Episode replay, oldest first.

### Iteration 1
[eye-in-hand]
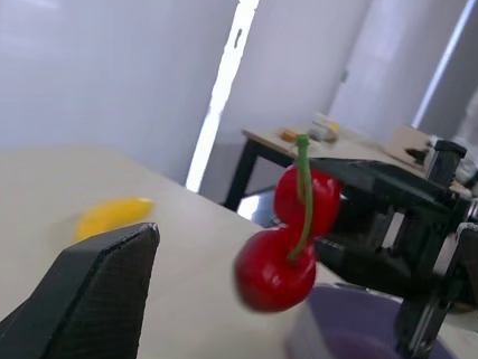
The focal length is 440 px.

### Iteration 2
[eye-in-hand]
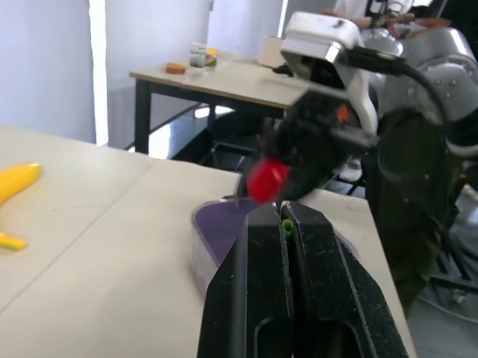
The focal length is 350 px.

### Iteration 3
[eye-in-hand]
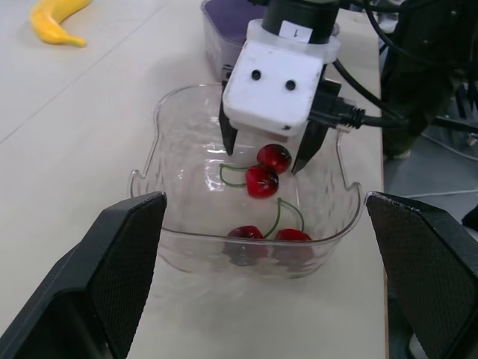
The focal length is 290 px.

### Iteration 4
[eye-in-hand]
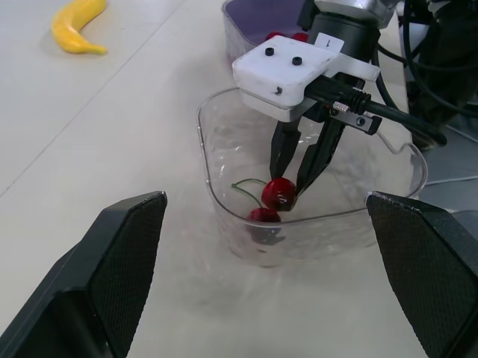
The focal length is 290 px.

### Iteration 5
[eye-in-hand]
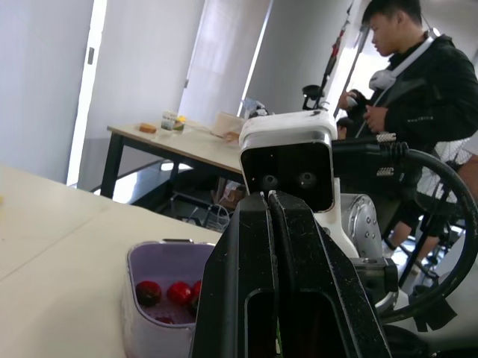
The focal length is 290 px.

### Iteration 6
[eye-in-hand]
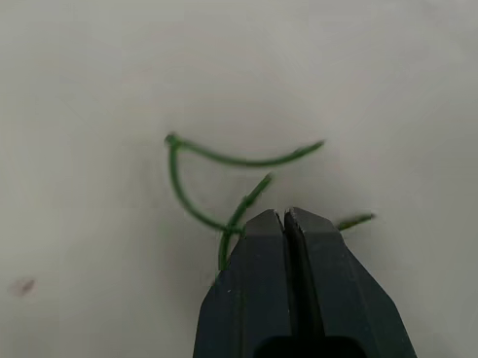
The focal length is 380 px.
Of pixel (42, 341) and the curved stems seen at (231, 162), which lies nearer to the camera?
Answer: pixel (42, 341)
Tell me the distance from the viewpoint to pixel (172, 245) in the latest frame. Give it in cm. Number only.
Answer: 10.3
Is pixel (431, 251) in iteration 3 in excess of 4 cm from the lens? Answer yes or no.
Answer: Yes.
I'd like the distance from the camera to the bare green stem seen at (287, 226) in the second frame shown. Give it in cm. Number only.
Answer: 8.0
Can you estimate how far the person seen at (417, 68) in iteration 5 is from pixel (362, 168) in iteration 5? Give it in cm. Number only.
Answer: 108.1
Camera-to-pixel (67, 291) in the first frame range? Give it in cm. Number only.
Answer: 6.7
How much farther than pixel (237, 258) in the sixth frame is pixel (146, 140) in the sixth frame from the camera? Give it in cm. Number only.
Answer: 4.4
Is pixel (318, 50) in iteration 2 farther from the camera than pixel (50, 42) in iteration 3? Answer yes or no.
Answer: No.
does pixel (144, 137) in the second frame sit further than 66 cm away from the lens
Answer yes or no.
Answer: Yes.
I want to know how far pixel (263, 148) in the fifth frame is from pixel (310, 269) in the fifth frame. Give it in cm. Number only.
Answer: 8.6
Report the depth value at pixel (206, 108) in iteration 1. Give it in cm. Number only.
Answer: 136.8
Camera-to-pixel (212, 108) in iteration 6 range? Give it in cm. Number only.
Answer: 12.1
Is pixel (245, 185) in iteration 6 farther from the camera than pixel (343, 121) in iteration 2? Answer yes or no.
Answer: No.
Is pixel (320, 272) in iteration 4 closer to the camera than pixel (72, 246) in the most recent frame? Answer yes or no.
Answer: No.
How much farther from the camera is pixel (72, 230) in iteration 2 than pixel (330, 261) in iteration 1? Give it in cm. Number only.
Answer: 22.3
